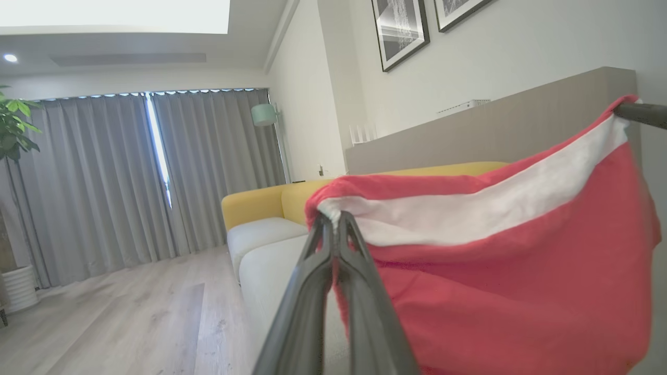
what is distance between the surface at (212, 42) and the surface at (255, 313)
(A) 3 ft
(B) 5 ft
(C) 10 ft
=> C
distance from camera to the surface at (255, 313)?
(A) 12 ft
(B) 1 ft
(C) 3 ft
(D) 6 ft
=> C
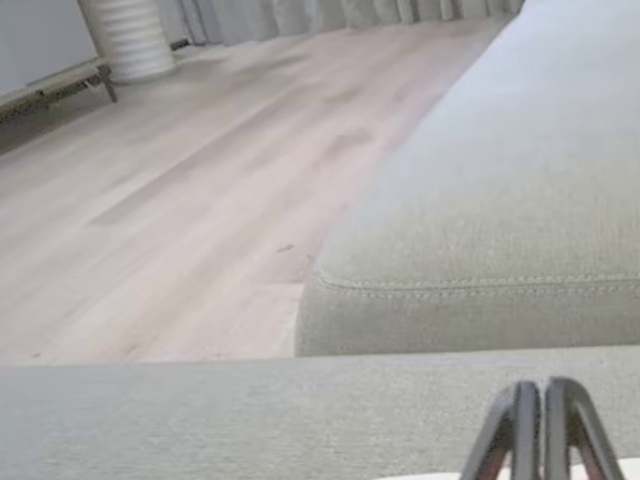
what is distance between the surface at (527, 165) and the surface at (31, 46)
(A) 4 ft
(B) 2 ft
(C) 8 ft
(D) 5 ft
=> C
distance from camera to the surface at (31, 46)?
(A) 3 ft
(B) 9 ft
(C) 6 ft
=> B
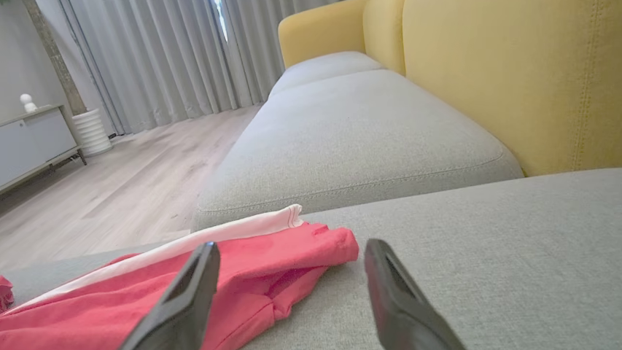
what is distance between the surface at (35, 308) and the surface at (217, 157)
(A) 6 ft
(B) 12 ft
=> A
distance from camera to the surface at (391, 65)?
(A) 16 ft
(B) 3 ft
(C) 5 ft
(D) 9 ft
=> C
